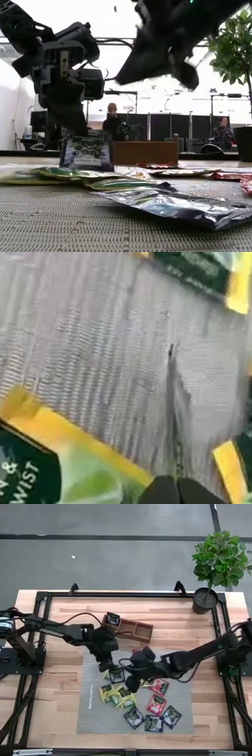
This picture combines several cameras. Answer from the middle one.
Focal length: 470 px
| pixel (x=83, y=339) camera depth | 15.7 cm |
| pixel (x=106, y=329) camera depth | 16.4 cm |
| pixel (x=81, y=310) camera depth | 15.8 cm |
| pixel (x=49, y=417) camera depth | 14.3 cm |
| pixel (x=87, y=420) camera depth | 15.4 cm |
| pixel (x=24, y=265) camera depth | 14.7 cm |
